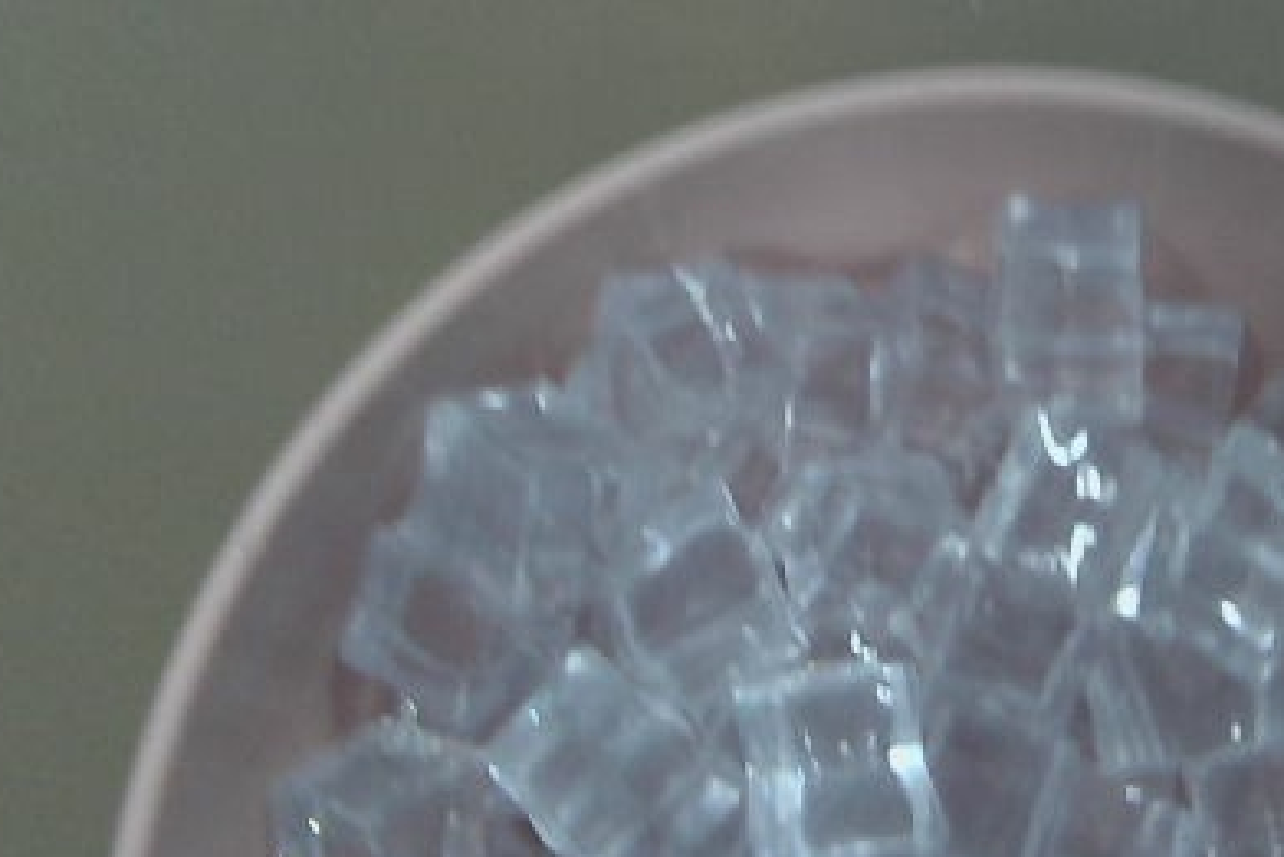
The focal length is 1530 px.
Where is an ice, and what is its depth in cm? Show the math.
Pixel: (832, 730)
Opposite edges: (749, 779), (920, 749)
Apparent size = sqrt((920 - 749)**2 + (779 - 749)**2) = 174 px
Actual size ~ 2.4 cm
Depth = focal length * actual size / apparent size = 1530 * 2.4 / 174 = 21.1 cm
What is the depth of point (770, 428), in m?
0.21
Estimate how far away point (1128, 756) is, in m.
0.21
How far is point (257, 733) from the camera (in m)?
0.19
